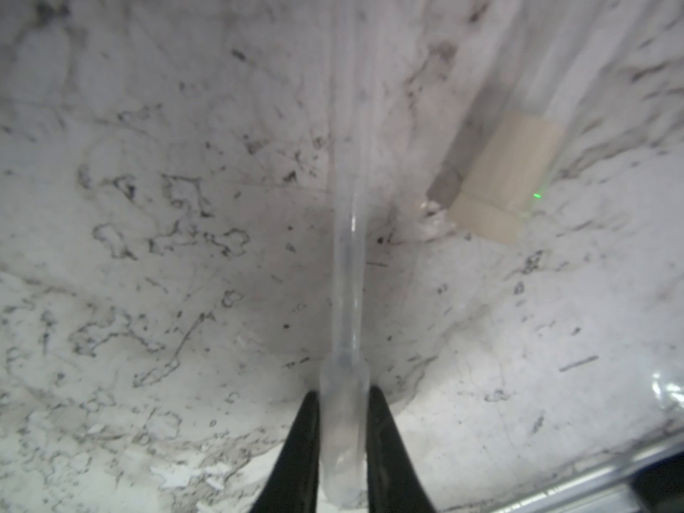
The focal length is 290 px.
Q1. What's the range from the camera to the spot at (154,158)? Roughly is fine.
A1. 6 centimetres, roughly.

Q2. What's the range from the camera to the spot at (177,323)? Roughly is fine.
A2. 8 centimetres, roughly.

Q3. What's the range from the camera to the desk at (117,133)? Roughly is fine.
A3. 6 centimetres, roughly.

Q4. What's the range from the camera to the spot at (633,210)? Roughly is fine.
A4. 7 centimetres, roughly.

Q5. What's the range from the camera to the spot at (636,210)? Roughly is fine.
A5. 7 centimetres, roughly.

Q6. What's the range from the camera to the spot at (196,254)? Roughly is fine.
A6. 7 centimetres, roughly.

